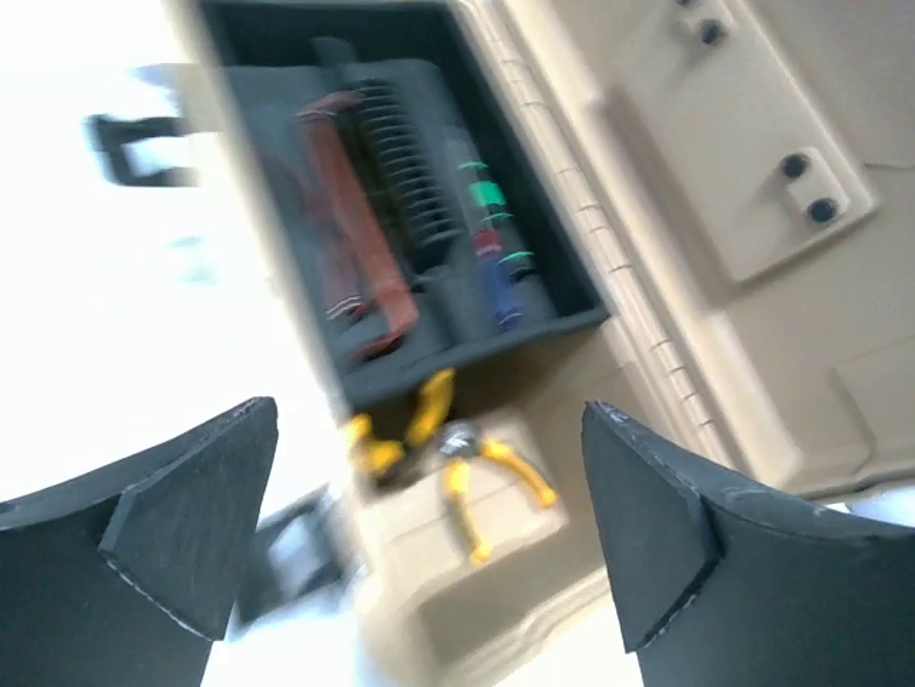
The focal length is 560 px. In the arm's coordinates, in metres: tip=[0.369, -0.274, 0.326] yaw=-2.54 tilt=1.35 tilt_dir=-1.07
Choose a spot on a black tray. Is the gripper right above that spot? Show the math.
Black tray: pixel (431, 362)
Going straight down, the gripper lands at: (316, 505)
Gap right in the picture ≈ 0.050 m
Gap up in the picture ≈ 0.077 m
Picture right, in the arm's axes = (cos(yaw), sin(yaw)) = (cos(-2.54), sin(-2.54)) = (-0.824, -0.566)
Picture up, in the arm's axes = (-sin(yaw), cos(yaw)) = (0.566, -0.824)
Move = gap right * picture right + gap up * picture up = 0.050 * (-0.824, -0.566) + 0.077 * (0.566, -0.824) = (0.002, -0.092) m
Target = tip + move = (0.369, -0.274) + (0.002, -0.092) = (0.371, -0.366) m
Distance to move = sqrt(0.002^2 + (-0.092)^2) = 0.092 m
Lined up (within 0.02 m)? 0.092 >= 0.02, so no
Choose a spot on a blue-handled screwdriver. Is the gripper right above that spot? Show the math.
Blue-handled screwdriver: pixel (503, 294)
Going straight down, the gripper lands at: (316, 505)
Gap right in the picture ≈ 0.119 m
Gap up in the picture ≈ 0.158 m
Picture right, in the arm's axes = (cos(yaw), sin(yaw)) = (cos(-2.54), sin(-2.54)) = (-0.824, -0.566)
Picture up, in the arm's axes = (-sin(yaw), cos(yaw)) = (0.566, -0.824)
Move = gap right * picture right + gap up * picture up = 0.119 * (-0.824, -0.566) + 0.158 * (0.566, -0.824) = (-0.009, -0.198) m
Target = tip + move = (0.369, -0.274) + (-0.009, -0.198) = (0.360, -0.472) m
Distance to move = sqrt((-0.009)^2 + (-0.198)^2) = 0.198 m
Lined up (within 0.02 m)? 0.198 >= 0.02, so no
